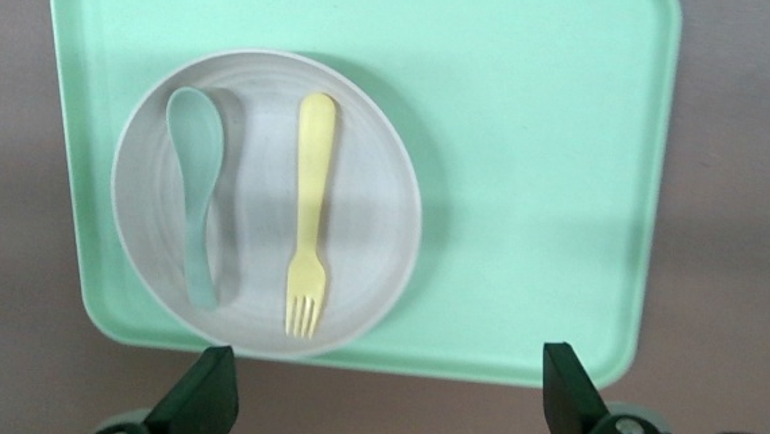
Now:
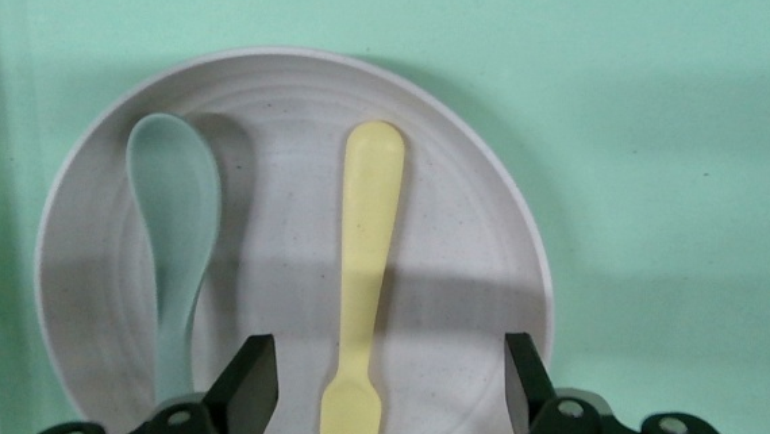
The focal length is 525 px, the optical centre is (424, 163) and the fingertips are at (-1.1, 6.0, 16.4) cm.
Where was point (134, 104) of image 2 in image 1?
[170, 82]
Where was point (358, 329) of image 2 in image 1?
[308, 225]
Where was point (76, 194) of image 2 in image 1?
[134, 139]
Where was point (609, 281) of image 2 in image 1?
[465, 194]
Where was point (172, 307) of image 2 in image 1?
[193, 210]
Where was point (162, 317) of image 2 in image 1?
[187, 217]
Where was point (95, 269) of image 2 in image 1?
[146, 187]
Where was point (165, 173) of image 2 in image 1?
[189, 125]
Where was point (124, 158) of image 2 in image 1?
[165, 116]
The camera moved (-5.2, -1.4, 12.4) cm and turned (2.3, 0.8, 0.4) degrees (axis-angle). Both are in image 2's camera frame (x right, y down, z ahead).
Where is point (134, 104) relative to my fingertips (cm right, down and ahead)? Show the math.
Same point in image 1: (170, 82)
Lens distortion: small
Without the rotation = (170, 82) rotated by (-2.3, -0.8, -0.4) degrees = (162, 105)
Disparity in x = 162 − 134 = 28 px
Pixels from centre = 162 − 424 = -262 px
Depth = (focal length × move right − pixels from centre × move ahead) ÷ disparity = (525 × (-5.2) − (-262) × 12.4) ÷ 28 = (-2730 − (-3248.8)) ÷ 28 = 518.8 ÷ 28 = 18.5 cm
Right of the camera = (x − centre x) × depth ÷ focal length = (134 − 424) × 18.5 ÷ 525 = -10.2 cm
Down from the camera = (y − centre y) × depth ÷ focal length = (104 − 163) × 18.5 ÷ 525 = -2.1 cm
From the fingertips = (right, down, depth) − fingertips = (-10.2, -2.1, 18.5) − (-1.1, 6.0, 16.4) = (-9.1, -8.1, 2.1) cm
Between the fingers? no
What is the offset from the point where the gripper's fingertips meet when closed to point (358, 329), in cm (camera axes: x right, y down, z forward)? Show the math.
Same point in image 1: (308, 225)
Lens distortion: small
Without the rotation = (308, 225) rotated by (-2.3, -0.8, -0.4) degrees = (300, 248)
Disparity in y = 248 − 329 = -81 px
Pixels from centre = 248 − 163 = 85 px
Depth = (focal length × move down − pixels from centre × move ahead) ÷ disparity = (525 × (-1.4) − 85 × 12.4) ÷ (-81) = (-735 − 1054) ÷ (-81) = -1789 ÷ (-81) = 22.1 cm
Right of the camera = (x − centre x) × depth ÷ focal length = (358 − 424) × 22.1 ÷ 525 = -2.8 cm
Down from the camera = (y − centre y) × depth ÷ focal length = (329 − 163) × 22.1 ÷ 525 = 7.0 cm
From the fingertips = (right, down, depth) − fingertips = (-2.8, 7.0, 22.1) − (-1.1, 6.0, 16.4) = (-1.7, 1.0, 5.7) cm
Between the fingers? no
